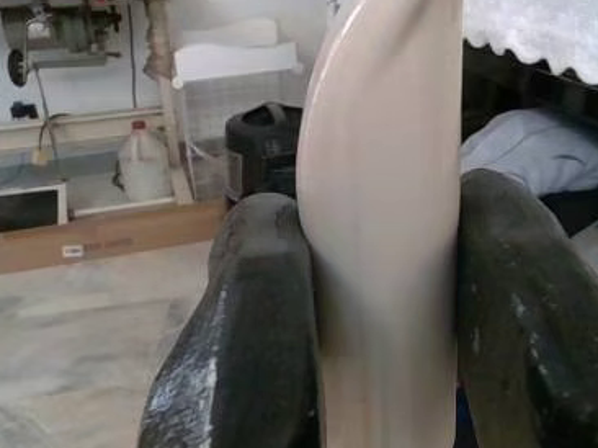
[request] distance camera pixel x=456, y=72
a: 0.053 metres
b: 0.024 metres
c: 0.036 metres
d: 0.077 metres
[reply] d: 0.077 metres
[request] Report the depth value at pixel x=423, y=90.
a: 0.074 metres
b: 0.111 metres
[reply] a: 0.074 metres
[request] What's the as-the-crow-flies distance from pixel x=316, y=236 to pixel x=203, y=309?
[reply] 0.018 metres
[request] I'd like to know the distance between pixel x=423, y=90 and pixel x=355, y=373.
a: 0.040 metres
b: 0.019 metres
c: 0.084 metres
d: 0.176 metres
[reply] a: 0.040 metres
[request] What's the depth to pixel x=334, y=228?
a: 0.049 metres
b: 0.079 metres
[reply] b: 0.079 metres
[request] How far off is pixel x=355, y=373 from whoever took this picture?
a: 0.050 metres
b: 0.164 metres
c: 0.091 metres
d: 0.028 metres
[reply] c: 0.091 metres
